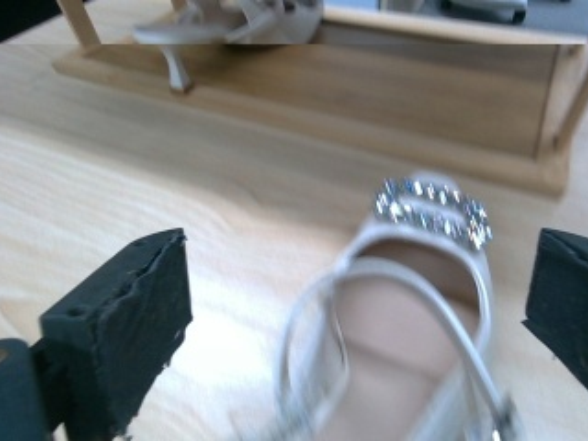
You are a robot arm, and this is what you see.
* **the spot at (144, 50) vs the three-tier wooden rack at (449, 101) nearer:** The three-tier wooden rack at (449, 101).
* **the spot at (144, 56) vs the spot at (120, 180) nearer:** The spot at (120, 180).
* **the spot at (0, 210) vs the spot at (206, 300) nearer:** The spot at (206, 300).
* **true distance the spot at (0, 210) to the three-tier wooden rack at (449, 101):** 336 mm.
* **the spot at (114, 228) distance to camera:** 264 mm.
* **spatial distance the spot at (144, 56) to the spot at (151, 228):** 233 mm.
